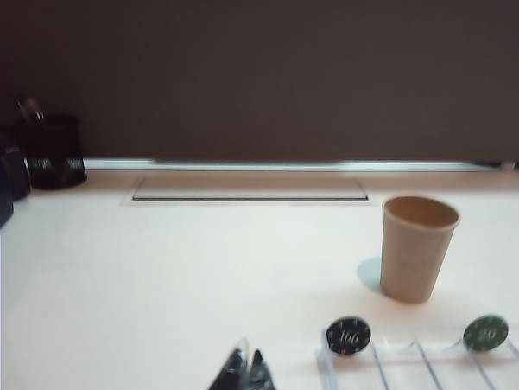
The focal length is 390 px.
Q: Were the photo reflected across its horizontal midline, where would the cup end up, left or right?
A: right
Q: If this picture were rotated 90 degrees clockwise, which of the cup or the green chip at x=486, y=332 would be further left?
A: the green chip
